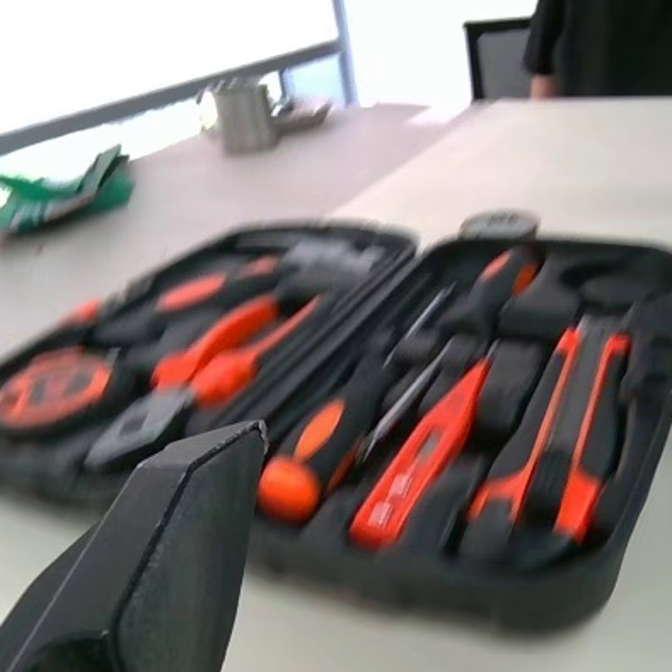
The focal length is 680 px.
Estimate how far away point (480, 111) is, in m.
0.770
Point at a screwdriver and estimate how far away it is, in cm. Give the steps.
Pixel: (548, 473)
Edge pixels: (516, 430), (609, 465)
Apparent span = √((609 − 516)² + (465 − 430)²) = 99 px
Real span ≈ 3.4 cm
Depth = focal length × real span / apparent span = 680 × 3.4 / 99 = 23.4 cm
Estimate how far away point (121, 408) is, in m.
0.280
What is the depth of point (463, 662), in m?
0.185
